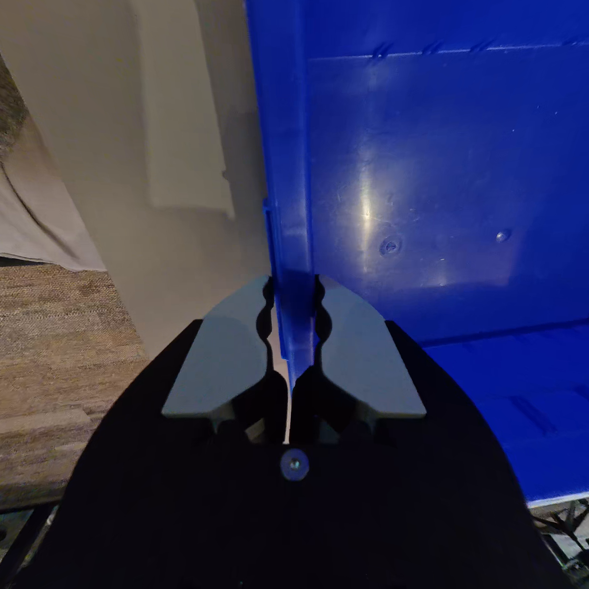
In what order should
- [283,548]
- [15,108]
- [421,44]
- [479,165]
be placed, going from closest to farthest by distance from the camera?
[283,548], [421,44], [479,165], [15,108]

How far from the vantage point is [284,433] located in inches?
6.35

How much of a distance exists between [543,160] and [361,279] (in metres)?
0.117

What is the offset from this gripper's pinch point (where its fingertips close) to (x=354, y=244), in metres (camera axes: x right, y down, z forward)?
(0.037, -0.022, 0.006)

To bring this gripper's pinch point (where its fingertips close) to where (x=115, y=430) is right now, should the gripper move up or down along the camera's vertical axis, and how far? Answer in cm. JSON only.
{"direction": "down", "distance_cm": 4.1}

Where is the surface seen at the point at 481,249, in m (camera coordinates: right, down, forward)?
(0.121, -0.029, 0.159)

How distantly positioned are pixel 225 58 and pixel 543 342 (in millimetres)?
272

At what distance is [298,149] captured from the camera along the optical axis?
8.4 cm

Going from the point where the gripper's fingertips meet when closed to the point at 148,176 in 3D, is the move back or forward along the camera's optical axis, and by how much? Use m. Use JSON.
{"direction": "back", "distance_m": 0.019}

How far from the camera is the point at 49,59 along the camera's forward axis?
0.101m

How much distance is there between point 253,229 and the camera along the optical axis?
14.5 cm

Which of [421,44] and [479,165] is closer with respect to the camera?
[421,44]

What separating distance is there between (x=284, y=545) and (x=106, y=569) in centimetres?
2.7

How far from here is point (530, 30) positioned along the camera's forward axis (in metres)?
0.105

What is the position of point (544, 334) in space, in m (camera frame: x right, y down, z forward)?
(0.195, 0.031, 0.193)

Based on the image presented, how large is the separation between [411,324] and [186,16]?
20.6 centimetres

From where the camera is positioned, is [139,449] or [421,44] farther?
[421,44]

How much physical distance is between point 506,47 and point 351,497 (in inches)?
7.17

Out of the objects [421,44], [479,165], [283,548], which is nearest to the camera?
[283,548]

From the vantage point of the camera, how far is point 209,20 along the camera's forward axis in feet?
0.333

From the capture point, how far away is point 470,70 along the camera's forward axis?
4.46 inches

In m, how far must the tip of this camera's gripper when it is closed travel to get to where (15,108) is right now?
0.267

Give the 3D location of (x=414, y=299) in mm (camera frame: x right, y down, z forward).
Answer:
(85, 4, 174)

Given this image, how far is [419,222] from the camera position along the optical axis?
147mm

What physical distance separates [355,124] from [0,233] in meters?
0.335

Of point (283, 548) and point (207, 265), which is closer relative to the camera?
point (283, 548)

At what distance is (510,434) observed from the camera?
0.475 ft
